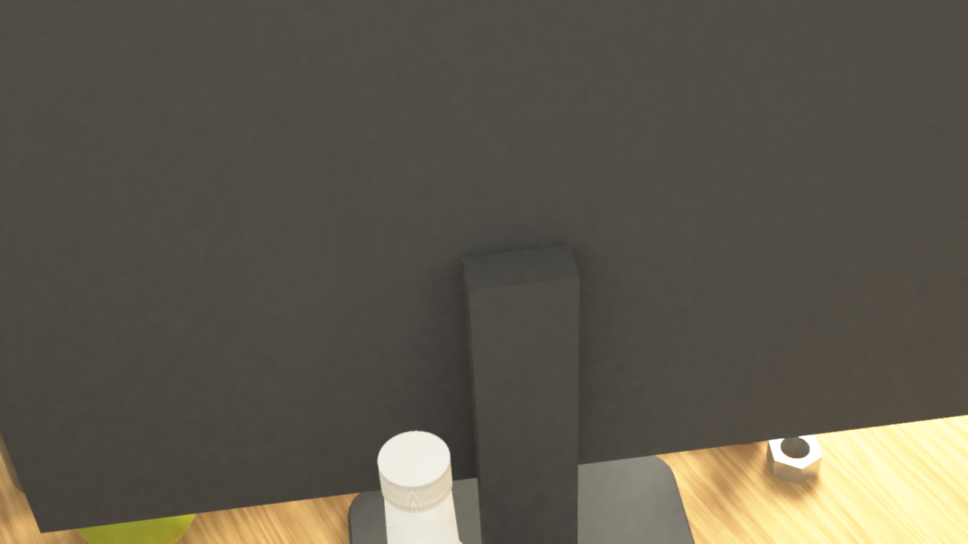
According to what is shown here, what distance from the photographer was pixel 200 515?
95.1cm

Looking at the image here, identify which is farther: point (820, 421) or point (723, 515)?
point (723, 515)

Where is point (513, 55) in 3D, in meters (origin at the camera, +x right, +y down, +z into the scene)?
(0.013, -0.098, 0.638)

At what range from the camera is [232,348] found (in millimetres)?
734

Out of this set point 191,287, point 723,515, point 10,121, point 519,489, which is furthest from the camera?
point 723,515

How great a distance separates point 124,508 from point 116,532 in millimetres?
84

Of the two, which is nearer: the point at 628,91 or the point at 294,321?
the point at 628,91

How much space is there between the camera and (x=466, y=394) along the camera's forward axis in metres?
0.780

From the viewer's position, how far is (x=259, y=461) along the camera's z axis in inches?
31.25

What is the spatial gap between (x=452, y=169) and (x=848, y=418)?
31.1 centimetres

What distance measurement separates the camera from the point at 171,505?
2.652 feet

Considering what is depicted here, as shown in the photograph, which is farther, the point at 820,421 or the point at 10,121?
the point at 820,421

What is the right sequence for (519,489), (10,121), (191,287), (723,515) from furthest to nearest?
(723,515) → (519,489) → (191,287) → (10,121)

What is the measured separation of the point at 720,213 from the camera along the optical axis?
28.20 inches

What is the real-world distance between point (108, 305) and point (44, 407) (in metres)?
0.081

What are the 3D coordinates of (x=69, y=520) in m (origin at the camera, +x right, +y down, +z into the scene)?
(-0.236, 0.141, 0.806)

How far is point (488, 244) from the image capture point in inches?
27.95

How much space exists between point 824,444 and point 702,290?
0.908 ft

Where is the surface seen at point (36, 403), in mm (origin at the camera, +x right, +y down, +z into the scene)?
(-234, 69, 742)

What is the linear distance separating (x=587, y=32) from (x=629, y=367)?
8.70 inches

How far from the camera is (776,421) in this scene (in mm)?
829

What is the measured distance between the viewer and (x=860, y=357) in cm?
80.1

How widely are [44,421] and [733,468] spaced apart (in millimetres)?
459
